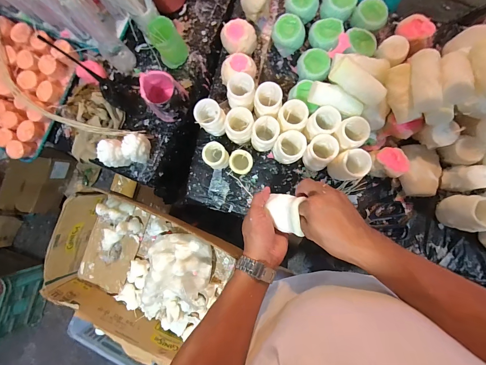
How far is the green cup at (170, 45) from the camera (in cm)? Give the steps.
Edge pixels: (153, 18), (181, 65)
Actual size ≈ 14.1 cm
Size in pixels = √((181 − 153)² + (65 − 18)²) = 55 px
Focal length ≈ 260 px
Depth = focal length × actual size / size in pixels = 260 × 14.1 / 55 = 66.7 cm
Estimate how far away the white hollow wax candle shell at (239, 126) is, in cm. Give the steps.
Edge pixels: (240, 107), (240, 145)
Actual size ≈ 9.1 cm
Size in pixels = 145 − 107 = 38 px
Depth = focal length × actual size / size in pixels = 260 × 9.1 / 38 = 62.3 cm
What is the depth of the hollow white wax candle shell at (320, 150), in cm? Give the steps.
Edge pixels: (305, 167), (334, 137)
Actual size ≈ 9.6 cm
Size in pixels = √((334 − 305)² + (167 − 137)²) = 42 px
Depth = focal length × actual size / size in pixels = 260 × 9.6 / 42 = 59.4 cm
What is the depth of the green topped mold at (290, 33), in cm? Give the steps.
Edge pixels: (287, 13), (287, 57)
Actual size ≈ 11.0 cm
Size in pixels = 57 − 13 = 44 px
Depth = focal length × actual size / size in pixels = 260 × 11.0 / 44 = 65.0 cm
